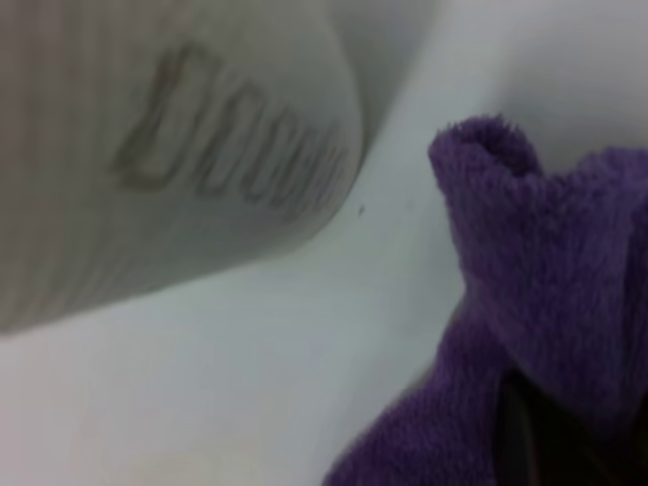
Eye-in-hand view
[request] Tell me how far into the scene point 511,299 sits, measured from the camera. Measure in cm.
[reply] approximately 10.3 cm
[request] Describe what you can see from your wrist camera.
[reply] A fuzzy purple cloth fills the right side of the view, with something dark at the bottom edge. At the upper left is a large, blurry, pale rounded object with a row of dark oval markings. Both are against a plain white surface with a couple of small dark specks on it.
[request] Could you check if point 446,185 is closer to the camera than 26 cm? Yes or no?
[reply] yes
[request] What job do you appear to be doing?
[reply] I may be handling the cloth to wipe the white surface, though one photo can't confirm it.
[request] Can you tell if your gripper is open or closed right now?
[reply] No, my fingers can't be made out clearly enough in this view to tell.
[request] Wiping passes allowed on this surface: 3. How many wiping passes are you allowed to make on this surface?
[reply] 3 passes
[request] Does the camera see the rag at 547,263 from a shorter distance than point 355,50? Yes or no?
[reply] yes
